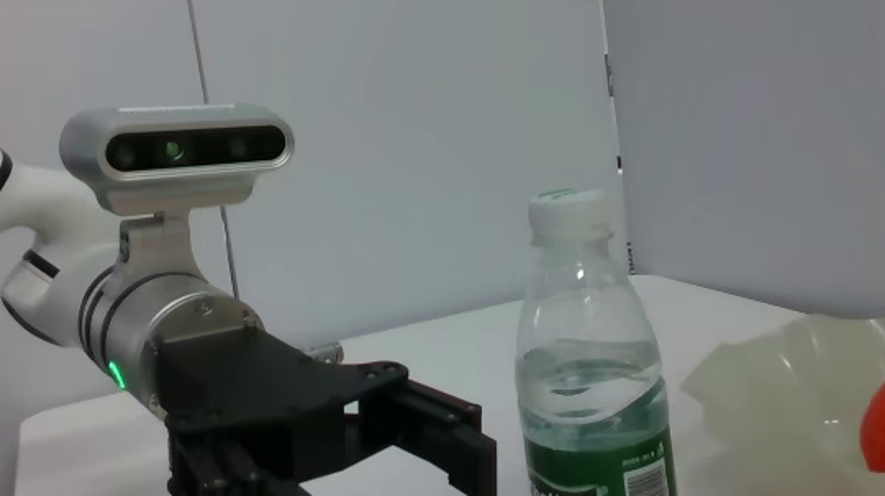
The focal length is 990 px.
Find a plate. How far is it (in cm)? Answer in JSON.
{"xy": [802, 405], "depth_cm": 55.4}
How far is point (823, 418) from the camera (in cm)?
55.1
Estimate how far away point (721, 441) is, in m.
0.479
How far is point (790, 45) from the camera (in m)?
0.801
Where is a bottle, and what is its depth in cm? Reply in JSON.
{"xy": [597, 400], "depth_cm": 38.1}
